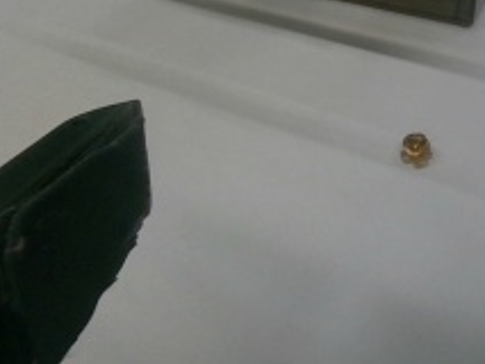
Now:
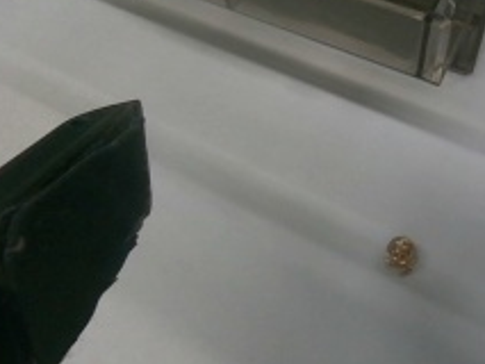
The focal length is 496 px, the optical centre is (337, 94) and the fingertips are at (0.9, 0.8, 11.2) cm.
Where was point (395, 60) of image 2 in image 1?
out of view
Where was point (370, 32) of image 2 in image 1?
out of view
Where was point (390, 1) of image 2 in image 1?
out of view
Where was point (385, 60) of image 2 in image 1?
out of view
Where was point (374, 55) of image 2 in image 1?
out of view
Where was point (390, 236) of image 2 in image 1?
[405, 135]
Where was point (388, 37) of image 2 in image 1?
out of view
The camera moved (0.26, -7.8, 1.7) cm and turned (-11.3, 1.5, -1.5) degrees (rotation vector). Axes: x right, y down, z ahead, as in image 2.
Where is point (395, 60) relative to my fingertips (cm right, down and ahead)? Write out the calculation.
In image 1: out of view, so can't triangulate
Depth by eye ≈ 15.5 cm
Right of the camera = (x − centre x) × depth / focal length = (395 − 337) × 15.5 / 496 = 1.8 cm
Down from the camera = (y − centre y) × depth / focal length = (60 − 94) × 15.5 / 496 = -1.1 cm
Offset = (right, down, depth) − fingertips = (1.8, -1.1, 15.5) − (0.9, 0.8, 11.2) = (0.9, -1.9, 4.3) cm
If I closed now, would that point be between the fingertips? no
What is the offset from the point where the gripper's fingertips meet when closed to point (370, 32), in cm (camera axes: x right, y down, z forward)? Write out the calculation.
In image 1: out of view, so can't triangulate
Depth by eye ≈ 15.0 cm
Right of the camera = (x − centre x) × depth / focal length = (370 − 337) × 15.0 / 496 = 1.0 cm
Down from the camera = (y − centre y) × depth / focal length = (32 − 94) × 15.0 / 496 = -1.9 cm
Offset = (right, down, depth) − fingertips = (1.0, -1.9, 15.0) − (0.9, 0.8, 11.2) = (0.1, -2.7, 3.8) cm
If I closed now, would that point be between the fingertips? no
